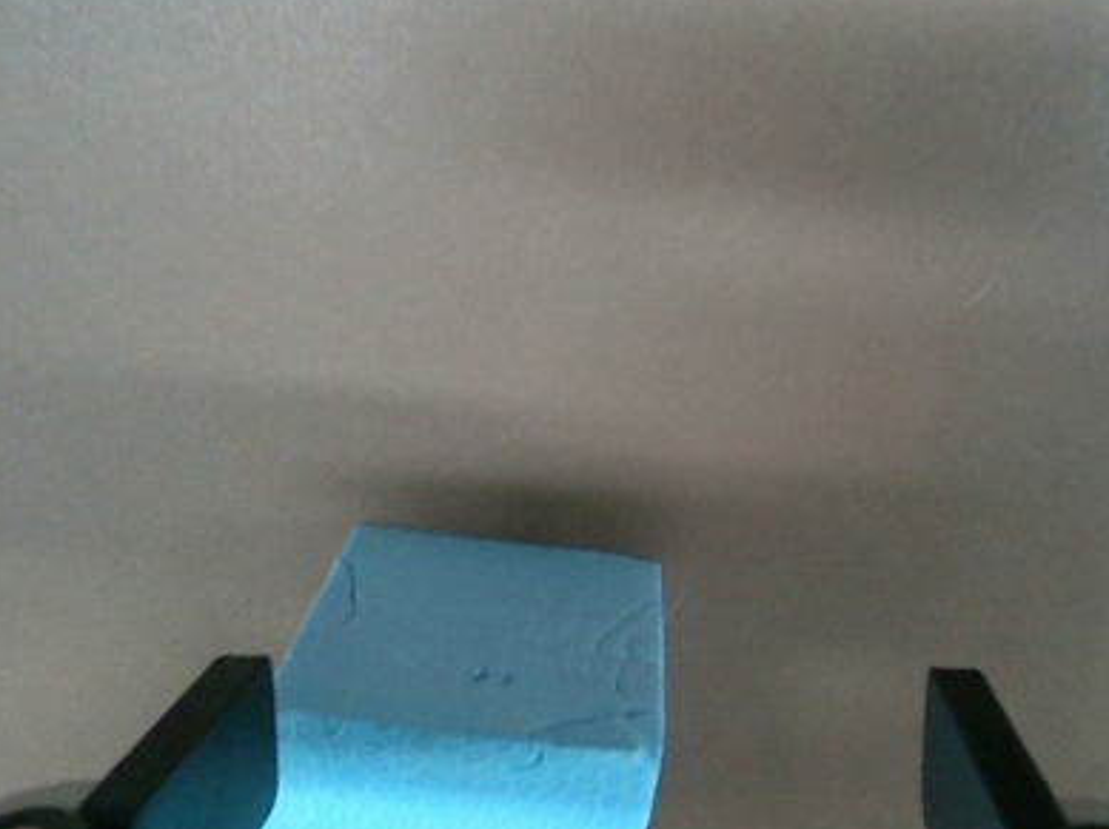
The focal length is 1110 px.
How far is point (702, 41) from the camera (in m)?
0.190
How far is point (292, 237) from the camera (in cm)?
19.6
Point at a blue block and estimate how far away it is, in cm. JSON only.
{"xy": [468, 685], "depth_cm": 16.5}
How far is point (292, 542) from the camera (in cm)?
21.1
